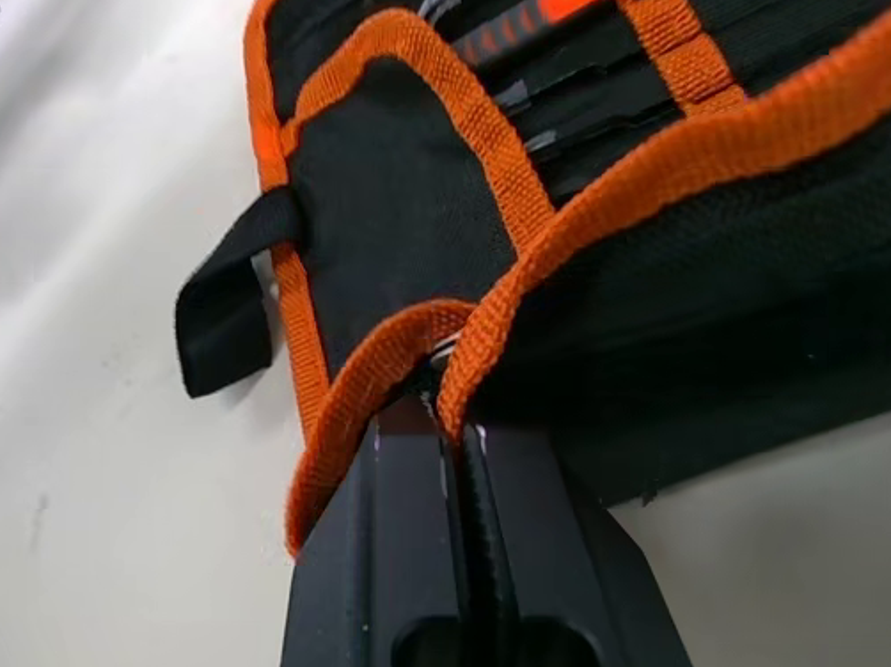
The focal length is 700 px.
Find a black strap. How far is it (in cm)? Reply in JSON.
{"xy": [222, 321], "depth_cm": 16.7}
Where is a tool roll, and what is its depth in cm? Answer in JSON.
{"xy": [606, 190], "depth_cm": 7.7}
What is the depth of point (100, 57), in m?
0.260
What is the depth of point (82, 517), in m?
0.193
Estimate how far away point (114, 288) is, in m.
0.216
